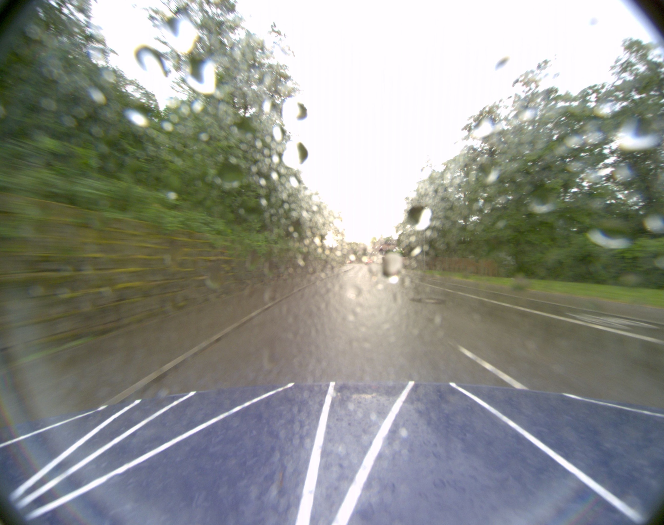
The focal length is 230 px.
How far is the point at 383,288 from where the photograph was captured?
15245 millimetres

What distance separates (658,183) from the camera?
66.6 feet

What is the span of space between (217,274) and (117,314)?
4.42m

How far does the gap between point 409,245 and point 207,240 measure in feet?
98.8

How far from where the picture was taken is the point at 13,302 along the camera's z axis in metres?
3.62

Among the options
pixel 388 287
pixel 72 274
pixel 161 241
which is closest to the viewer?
pixel 72 274

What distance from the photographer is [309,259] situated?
2584 cm

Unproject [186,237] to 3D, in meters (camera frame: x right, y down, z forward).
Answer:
(-5.43, -1.03, 8.62)

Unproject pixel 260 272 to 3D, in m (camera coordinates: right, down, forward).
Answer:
(-4.36, 0.43, 14.06)

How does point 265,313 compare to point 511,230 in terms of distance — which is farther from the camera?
point 511,230

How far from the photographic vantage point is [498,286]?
44.6 ft

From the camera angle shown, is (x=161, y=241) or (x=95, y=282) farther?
(x=161, y=241)

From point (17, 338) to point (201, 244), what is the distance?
6.08 metres

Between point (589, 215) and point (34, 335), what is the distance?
3001cm

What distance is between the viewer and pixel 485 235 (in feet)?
55.0

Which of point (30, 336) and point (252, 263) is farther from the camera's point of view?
point (252, 263)

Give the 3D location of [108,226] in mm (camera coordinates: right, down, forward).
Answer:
(-5538, -958, 5743)

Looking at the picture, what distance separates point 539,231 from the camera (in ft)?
53.5

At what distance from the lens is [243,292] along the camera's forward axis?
11457mm

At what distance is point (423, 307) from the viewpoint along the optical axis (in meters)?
8.79

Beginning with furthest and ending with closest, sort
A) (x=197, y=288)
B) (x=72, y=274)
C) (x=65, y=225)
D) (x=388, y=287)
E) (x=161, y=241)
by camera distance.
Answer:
1. (x=388, y=287)
2. (x=197, y=288)
3. (x=161, y=241)
4. (x=65, y=225)
5. (x=72, y=274)

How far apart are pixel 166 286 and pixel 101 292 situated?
5.67ft

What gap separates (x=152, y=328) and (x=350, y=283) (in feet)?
47.3
